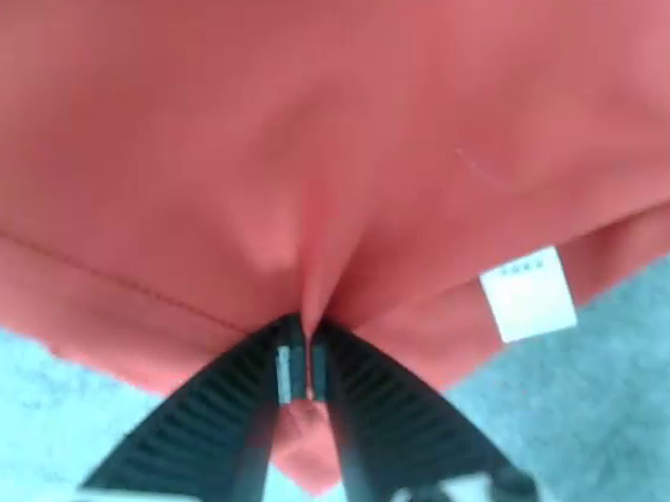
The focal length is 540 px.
Give an estimate of the distance between the surface at (x=536, y=159) and the surface at (x=324, y=134). ~50 millimetres
Say how far the surface at (x=428, y=240) is from the surface at (x=17, y=352). ~111 millimetres
Which of these two is further from the camera: the surface at (x=17, y=352), the surface at (x=324, y=134)? The surface at (x=17, y=352)
What distance separates the surface at (x=48, y=76) from the camera? ~110 millimetres
